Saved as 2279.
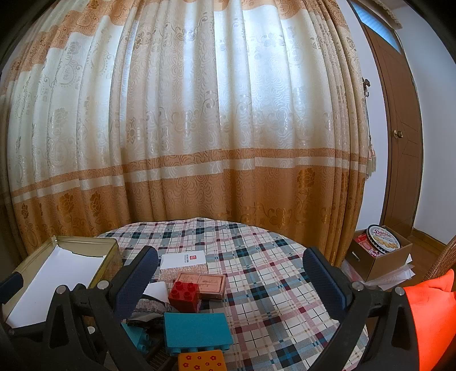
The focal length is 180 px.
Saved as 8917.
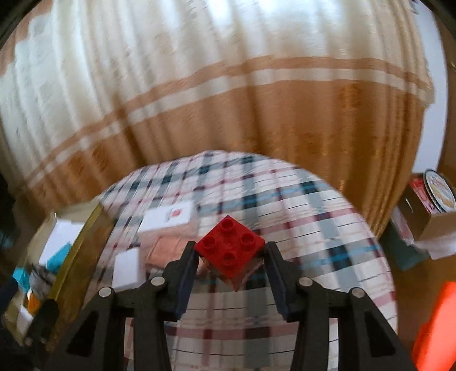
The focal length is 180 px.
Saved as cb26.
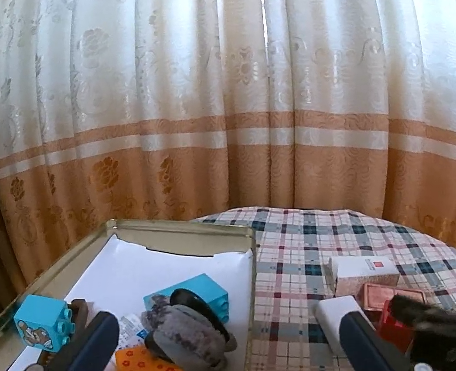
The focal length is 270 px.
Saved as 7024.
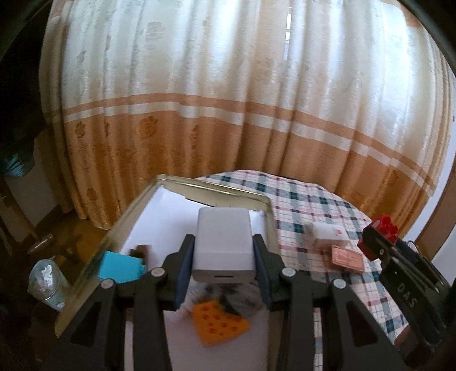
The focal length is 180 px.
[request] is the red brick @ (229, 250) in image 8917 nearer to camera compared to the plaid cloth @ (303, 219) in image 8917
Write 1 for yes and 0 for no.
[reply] 1
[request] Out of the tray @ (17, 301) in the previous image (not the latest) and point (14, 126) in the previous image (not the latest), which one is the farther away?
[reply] Point (14, 126) in the previous image (not the latest).
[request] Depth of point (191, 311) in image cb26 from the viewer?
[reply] Approx. 14.4 cm.
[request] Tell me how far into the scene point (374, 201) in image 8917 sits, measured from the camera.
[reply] Approx. 47.3 cm.
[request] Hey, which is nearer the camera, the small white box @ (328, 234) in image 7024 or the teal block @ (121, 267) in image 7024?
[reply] The teal block.
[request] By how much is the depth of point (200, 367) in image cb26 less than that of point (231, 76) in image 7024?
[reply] 26.4 cm.
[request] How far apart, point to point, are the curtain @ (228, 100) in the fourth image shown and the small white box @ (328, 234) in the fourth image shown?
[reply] Approx. 40.8 cm.
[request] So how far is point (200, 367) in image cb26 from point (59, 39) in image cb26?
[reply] Approx. 79.8 cm.
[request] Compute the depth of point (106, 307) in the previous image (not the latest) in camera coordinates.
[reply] Approx. 22.2 cm.
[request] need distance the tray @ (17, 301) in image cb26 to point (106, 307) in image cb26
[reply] Approx. 9.2 cm.
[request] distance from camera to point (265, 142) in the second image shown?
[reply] Approx. 43.8 cm.
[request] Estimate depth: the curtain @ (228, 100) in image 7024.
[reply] Approx. 43.1 cm.
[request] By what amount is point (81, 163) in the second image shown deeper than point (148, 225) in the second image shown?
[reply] Approx. 32.3 cm.
